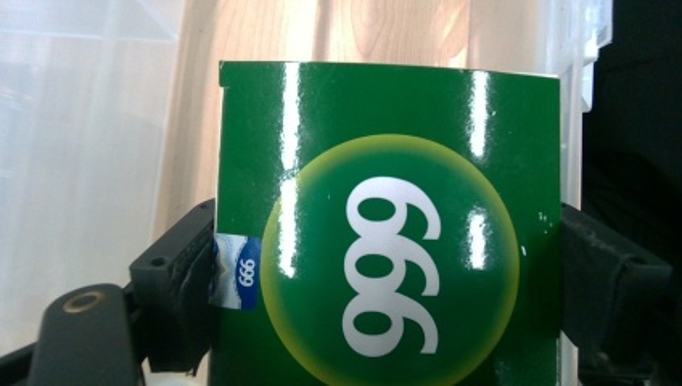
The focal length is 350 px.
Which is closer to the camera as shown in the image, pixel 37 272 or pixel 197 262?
pixel 197 262

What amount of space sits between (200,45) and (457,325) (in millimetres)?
230

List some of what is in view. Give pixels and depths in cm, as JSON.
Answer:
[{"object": "glossy green box", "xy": [386, 234], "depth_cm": 7.4}]

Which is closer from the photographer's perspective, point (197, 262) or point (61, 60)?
point (197, 262)

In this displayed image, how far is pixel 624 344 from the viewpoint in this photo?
0.211 ft

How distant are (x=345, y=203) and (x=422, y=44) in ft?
0.59

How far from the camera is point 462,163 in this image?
0.245 feet

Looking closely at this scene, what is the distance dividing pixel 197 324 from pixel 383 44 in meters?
0.20

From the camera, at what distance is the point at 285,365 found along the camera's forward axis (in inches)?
2.94

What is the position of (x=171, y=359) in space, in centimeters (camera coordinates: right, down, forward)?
(-3.4, 3.3, 7.0)

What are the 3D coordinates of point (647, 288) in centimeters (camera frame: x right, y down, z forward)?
(5.4, 1.7, 6.1)

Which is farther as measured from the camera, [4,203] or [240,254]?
[4,203]

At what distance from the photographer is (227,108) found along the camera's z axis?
76mm

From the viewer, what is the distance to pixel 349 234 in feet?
0.24

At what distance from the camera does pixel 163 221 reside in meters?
0.22

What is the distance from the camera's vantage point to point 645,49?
0.22 meters

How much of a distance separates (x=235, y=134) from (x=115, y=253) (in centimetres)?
19.2

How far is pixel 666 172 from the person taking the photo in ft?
0.71
